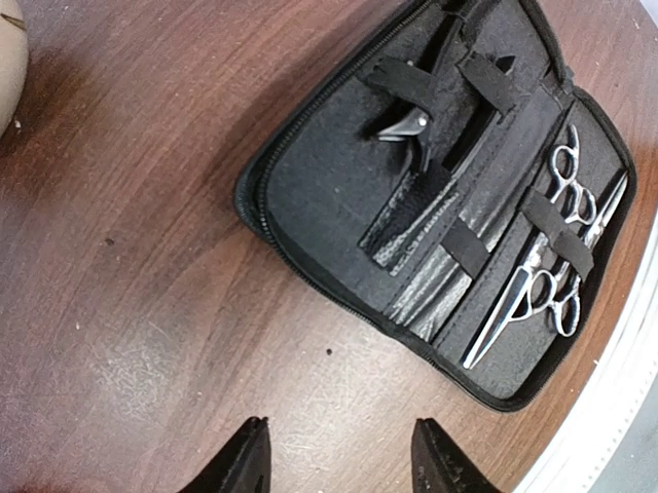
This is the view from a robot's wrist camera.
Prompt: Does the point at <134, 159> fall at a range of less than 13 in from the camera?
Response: yep

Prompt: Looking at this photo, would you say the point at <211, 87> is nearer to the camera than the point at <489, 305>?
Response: yep

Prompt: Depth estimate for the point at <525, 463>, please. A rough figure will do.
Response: ~8 in

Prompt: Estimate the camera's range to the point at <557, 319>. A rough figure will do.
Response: ~7 in

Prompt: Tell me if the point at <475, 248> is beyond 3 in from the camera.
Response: yep

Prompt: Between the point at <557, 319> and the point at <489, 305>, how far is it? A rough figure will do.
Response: ~2 in

